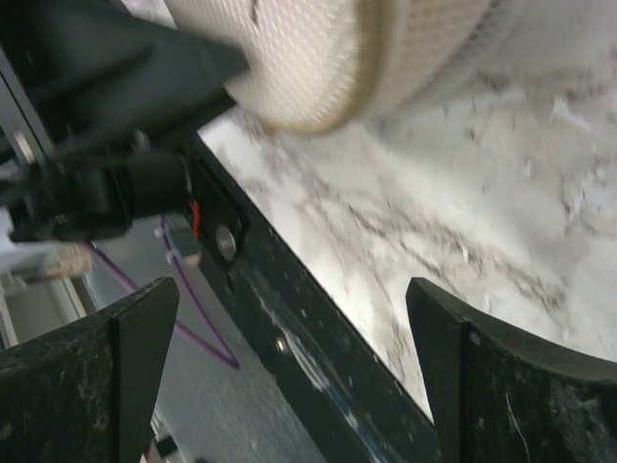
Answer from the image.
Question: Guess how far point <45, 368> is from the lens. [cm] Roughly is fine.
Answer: Around 7 cm.

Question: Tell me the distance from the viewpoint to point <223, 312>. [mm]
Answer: Roughly 419 mm from the viewpoint.

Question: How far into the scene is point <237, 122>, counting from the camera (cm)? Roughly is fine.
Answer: I'd estimate 33 cm.

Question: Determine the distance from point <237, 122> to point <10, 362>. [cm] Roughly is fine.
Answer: It comes to 28 cm.

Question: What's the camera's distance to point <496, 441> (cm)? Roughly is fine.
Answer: It's 8 cm away.

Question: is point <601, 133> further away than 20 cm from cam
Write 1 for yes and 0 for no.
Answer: 0

